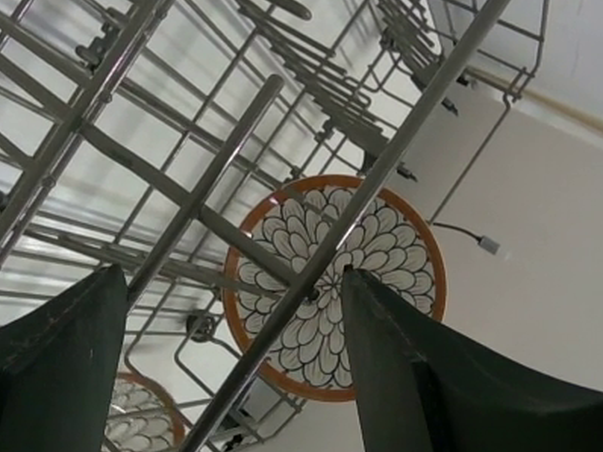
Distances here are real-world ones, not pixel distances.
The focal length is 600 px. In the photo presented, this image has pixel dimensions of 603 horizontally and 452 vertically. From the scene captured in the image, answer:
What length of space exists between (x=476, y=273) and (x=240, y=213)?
0.602 metres

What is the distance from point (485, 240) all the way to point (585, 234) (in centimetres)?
15.5

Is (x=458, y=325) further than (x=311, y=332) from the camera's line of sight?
Yes

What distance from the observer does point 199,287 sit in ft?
1.976

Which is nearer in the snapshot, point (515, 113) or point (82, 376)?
point (82, 376)

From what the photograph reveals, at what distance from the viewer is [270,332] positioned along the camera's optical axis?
0.458ft

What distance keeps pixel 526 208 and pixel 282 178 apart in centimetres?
59.0

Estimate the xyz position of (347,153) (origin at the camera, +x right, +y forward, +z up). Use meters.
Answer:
(0.053, 0.703, 0.085)

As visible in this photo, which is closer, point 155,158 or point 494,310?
point 155,158

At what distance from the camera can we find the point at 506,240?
1.048 meters

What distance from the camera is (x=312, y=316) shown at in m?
0.525

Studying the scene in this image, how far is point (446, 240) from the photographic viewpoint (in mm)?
1084

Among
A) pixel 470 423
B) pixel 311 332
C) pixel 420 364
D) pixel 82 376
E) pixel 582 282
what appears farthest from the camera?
pixel 582 282

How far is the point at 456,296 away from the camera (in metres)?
1.065

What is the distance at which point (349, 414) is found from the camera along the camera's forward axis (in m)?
1.099

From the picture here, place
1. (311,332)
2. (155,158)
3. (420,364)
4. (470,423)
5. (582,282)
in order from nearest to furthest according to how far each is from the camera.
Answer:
(470,423) < (420,364) < (155,158) < (311,332) < (582,282)

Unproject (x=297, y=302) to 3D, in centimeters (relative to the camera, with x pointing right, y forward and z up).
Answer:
(-0.1, 13.8, -1.7)

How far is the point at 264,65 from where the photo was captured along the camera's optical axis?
0.475m

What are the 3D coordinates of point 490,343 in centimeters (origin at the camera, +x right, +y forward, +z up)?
(31.6, 103.5, -19.7)

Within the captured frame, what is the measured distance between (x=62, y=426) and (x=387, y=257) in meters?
0.433

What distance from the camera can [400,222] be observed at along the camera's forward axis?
1.678ft

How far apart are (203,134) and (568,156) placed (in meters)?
0.790

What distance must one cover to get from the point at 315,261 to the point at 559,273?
970mm
